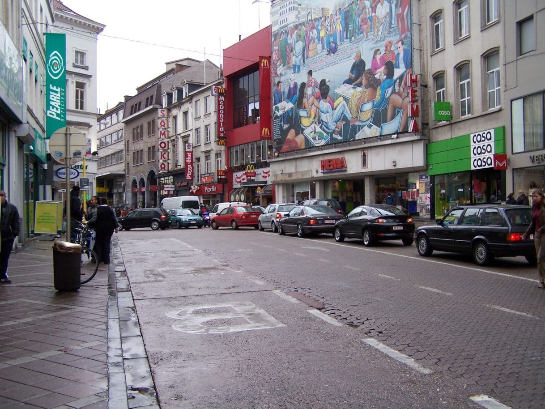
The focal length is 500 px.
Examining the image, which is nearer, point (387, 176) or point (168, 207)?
point (387, 176)

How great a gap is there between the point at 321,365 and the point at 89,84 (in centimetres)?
4611

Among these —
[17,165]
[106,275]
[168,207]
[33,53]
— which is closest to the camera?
[106,275]

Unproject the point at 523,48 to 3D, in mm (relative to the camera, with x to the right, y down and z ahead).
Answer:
(10428, -6491, 20656)

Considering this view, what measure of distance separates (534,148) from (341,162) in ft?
46.5

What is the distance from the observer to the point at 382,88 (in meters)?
28.7

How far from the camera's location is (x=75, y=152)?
32.0 feet

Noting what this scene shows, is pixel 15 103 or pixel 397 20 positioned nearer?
pixel 15 103

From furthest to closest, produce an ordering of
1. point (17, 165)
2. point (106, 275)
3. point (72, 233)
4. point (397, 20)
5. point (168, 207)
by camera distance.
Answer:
point (168, 207) > point (397, 20) > point (17, 165) > point (72, 233) > point (106, 275)

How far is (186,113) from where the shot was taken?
57.2m

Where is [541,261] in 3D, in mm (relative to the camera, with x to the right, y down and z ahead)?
(4657, 989, 8625)

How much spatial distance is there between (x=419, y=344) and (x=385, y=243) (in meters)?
13.4

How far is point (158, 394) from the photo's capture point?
4152 mm

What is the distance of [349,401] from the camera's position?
3.85 meters

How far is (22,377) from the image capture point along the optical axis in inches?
172

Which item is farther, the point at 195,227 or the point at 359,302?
the point at 195,227

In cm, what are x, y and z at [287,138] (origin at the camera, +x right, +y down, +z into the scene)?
(121, -518, 3903)

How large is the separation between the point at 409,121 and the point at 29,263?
20.9 m

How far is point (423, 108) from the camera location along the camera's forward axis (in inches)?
1069

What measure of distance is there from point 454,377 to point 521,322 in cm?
240

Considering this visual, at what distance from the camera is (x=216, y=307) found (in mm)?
7469

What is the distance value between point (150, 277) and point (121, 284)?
93 centimetres

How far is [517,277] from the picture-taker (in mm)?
9844
